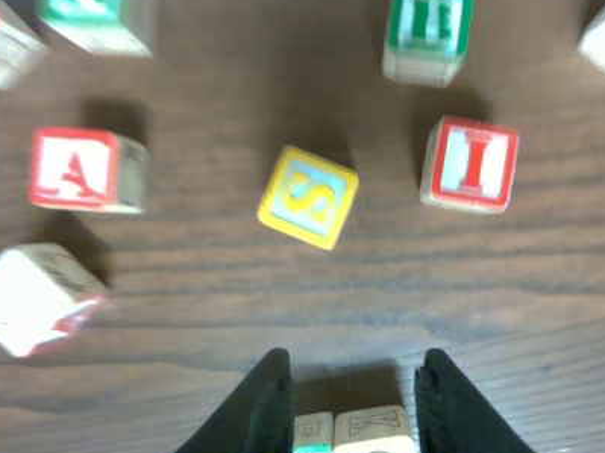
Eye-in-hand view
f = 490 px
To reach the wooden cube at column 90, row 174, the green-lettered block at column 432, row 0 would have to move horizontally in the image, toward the left.
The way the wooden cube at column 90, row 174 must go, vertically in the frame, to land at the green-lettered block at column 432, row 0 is up.
